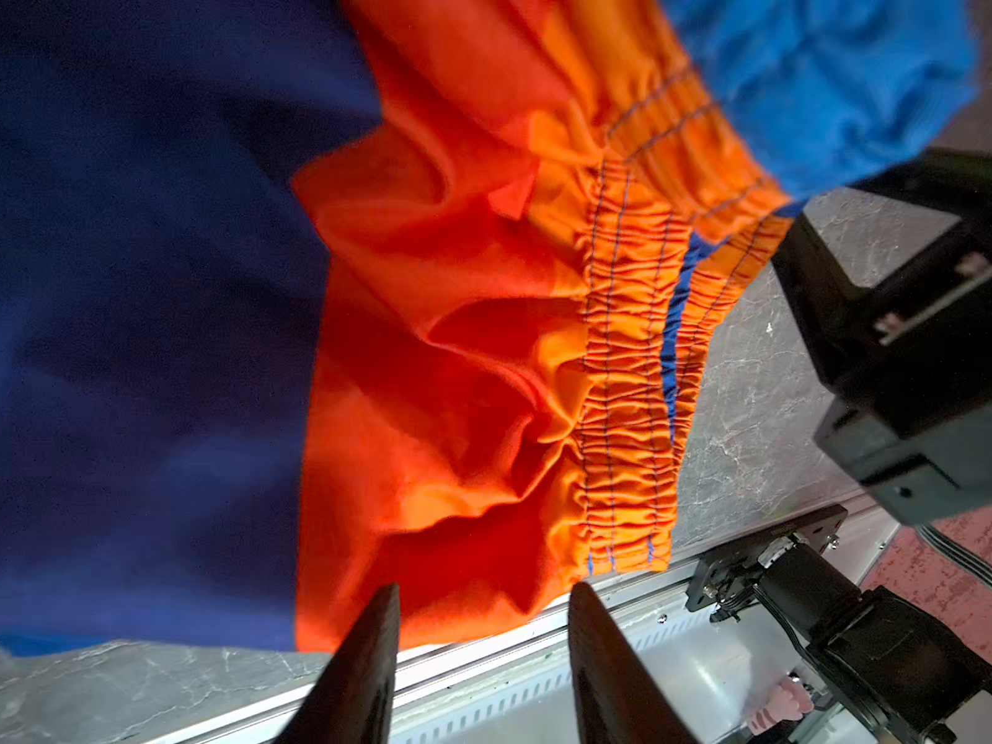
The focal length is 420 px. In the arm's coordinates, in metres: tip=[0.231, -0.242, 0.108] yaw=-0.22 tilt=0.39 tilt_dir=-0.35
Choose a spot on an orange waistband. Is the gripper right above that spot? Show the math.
Orange waistband: pixel (626, 386)
Spot straight below the gripper: (420, 462)
Gap right in the image ≈ 0.074 m
Gap up in the image ≈ 0.013 m
Image right, in the arm's axes = (cos(yaw), sin(yaw)) = (cos(-0.22), sin(-0.22)) = (0.976, -0.218)
Image up, in the arm's axes = (-sin(yaw), cos(yaw)) = (0.218, 0.976)
Move = gap right * image right + gap up * image up = 0.074 * (0.976, -0.218) + 0.013 * (0.218, 0.976) = (0.075, -0.003) m
Goal = tip + move = (0.231, -0.242) + (0.075, -0.003) = (0.306, -0.245) m
Distance to move = sqrt(0.075^2 + (-0.003)^2) = 0.075 m
Lined up (within 0.02 m)? 0.075 >= 0.02, so no
